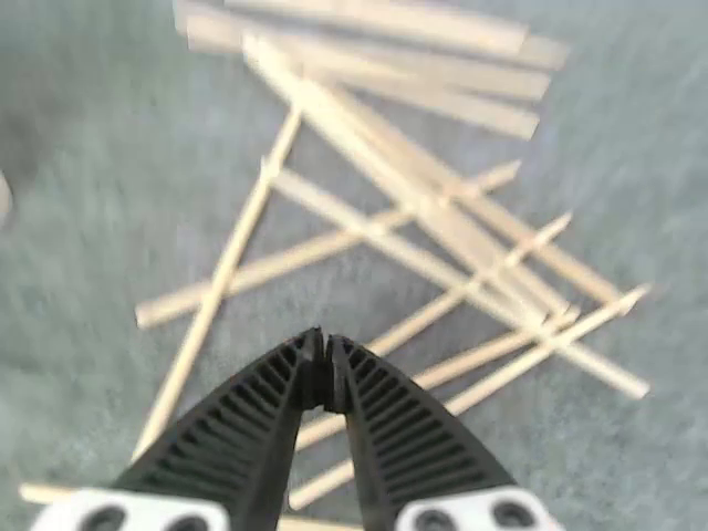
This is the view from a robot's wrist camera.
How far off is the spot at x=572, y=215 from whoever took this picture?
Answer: 10.1 in
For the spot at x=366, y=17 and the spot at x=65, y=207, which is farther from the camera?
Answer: the spot at x=366, y=17
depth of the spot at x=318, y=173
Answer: 9.8 in
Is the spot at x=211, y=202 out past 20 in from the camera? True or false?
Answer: false
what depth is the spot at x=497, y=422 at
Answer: 8.3 in
